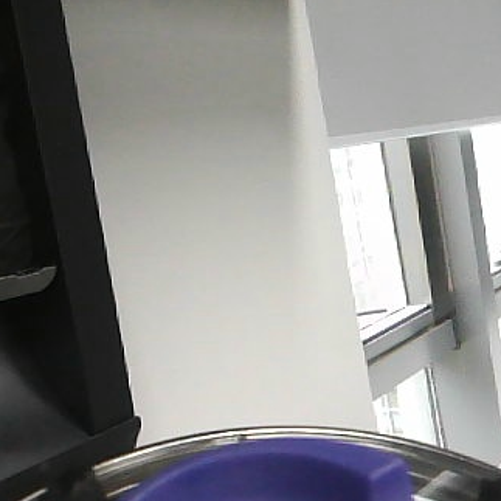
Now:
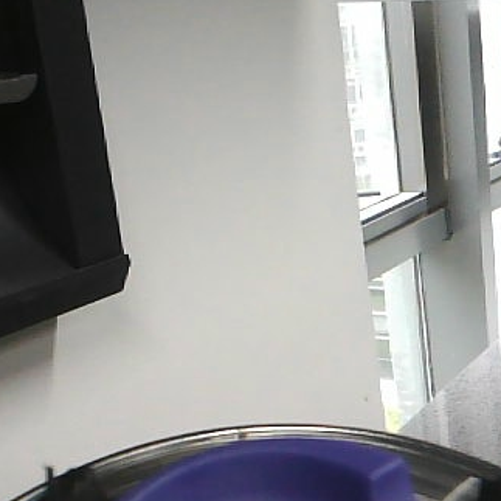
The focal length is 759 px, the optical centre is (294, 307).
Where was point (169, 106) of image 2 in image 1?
[177, 268]
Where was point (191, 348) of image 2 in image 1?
hidden
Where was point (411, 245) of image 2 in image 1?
[422, 357]
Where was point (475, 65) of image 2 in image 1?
[471, 185]
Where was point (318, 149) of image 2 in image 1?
[319, 290]
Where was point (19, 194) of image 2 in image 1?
[39, 369]
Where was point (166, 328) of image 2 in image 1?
hidden
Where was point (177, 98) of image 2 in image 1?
[184, 260]
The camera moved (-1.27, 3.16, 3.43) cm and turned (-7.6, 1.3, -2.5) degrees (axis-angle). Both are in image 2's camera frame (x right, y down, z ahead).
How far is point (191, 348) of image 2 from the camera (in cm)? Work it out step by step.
Match in image 1: hidden, so can't triangulate
Depth by eye ≈ 59.5 cm
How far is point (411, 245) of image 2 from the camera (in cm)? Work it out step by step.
Match in image 1: (422, 357)
Lens distortion: small
Corrected for the turn = (422, 357) rotated by (7.6, -1.3, 2.5) degrees = (404, 261)
Parallax in y = 261 - 245 = 16 px
Pixels from centre = 261 - 307 = -46 px
Depth = (focal length * move down - pixels from centre * move ahead) / parallax = (759 * 3.16 - (-46) * 3.43) / 16 = (2398.44 - (-157.78)) / 16 = 2556.22 / 16 = 159.8 cm
